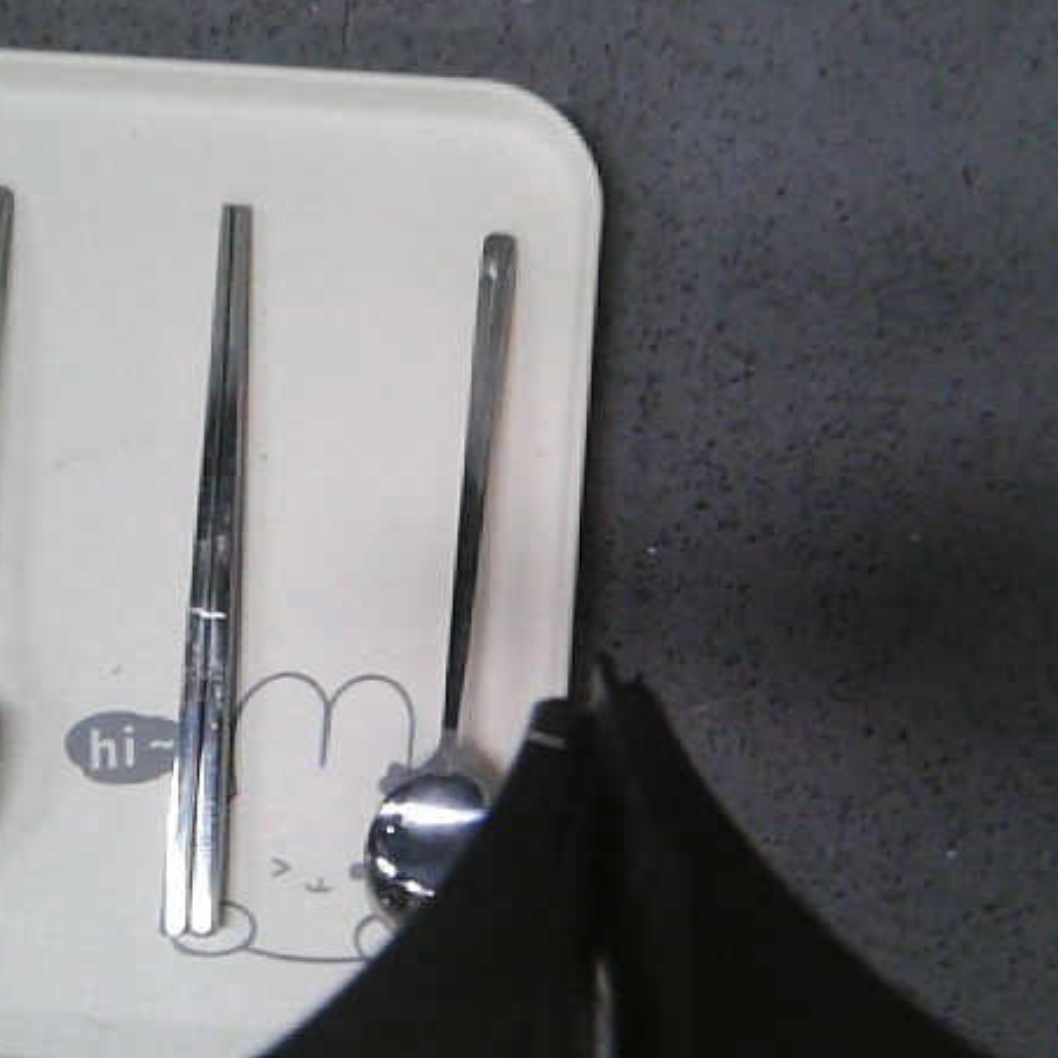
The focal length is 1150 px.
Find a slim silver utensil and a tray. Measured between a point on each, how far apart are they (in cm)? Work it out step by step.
Slim silver utensil: at (207, 688), depth ≈ 30.1 cm
Tray: at (376, 179), depth ≈ 31.9 cm
Difference in the image plane ≈ 14.3 cm
Depth difference = 31.9 - 30.1 = 1.8 cm
Total distance = √(difference in the image plane² + depth difference²) = √(14.3² + 1.8²) = 14.4 cm
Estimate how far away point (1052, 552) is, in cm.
30.7
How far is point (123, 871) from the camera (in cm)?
29.6
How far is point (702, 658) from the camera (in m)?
0.304
